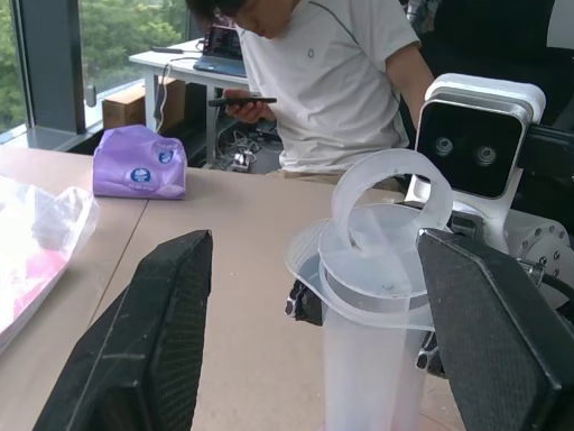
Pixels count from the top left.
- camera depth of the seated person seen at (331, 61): 0.961 m
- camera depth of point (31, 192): 0.463 m
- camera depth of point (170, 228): 0.570 m
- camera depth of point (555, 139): 0.176 m
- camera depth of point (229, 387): 0.362 m
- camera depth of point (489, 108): 0.174 m
